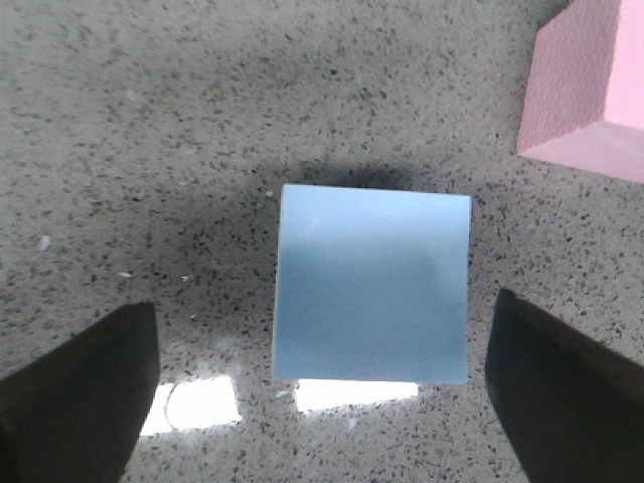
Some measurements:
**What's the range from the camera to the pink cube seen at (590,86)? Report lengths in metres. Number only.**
0.18

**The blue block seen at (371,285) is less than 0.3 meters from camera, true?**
Yes

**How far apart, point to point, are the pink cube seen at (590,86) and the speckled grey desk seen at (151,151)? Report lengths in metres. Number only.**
0.17

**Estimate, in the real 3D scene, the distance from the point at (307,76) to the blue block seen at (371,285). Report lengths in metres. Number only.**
0.11

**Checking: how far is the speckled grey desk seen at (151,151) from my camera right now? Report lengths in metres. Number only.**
0.21

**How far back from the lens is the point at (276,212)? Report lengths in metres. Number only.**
0.21

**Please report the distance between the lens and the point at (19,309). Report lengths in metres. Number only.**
0.20

